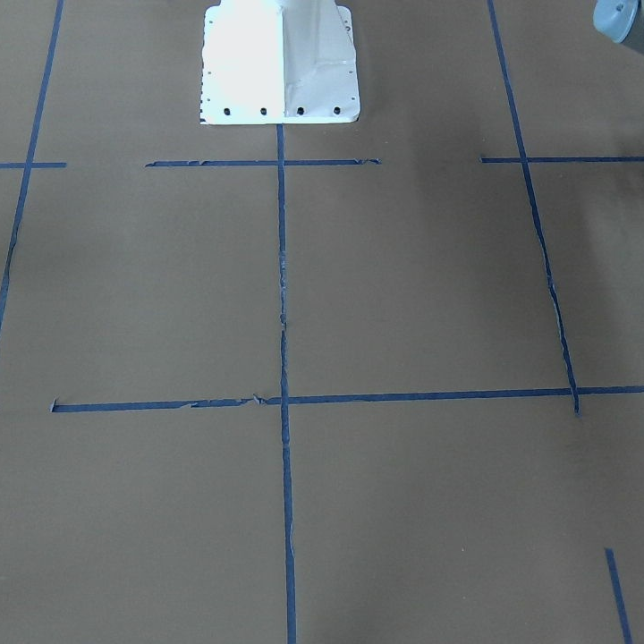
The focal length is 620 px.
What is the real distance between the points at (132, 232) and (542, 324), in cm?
62.2
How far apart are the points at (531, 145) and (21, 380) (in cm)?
86.8
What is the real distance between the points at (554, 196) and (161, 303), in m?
0.642
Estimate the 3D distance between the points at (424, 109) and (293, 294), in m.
0.422
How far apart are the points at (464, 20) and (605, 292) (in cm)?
58.8
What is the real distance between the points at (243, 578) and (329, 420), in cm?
22.2
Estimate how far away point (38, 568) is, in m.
0.738
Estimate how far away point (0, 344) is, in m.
0.850
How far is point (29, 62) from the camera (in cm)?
106.4
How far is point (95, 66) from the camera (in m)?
1.065
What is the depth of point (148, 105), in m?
1.033
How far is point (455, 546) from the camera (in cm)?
76.9
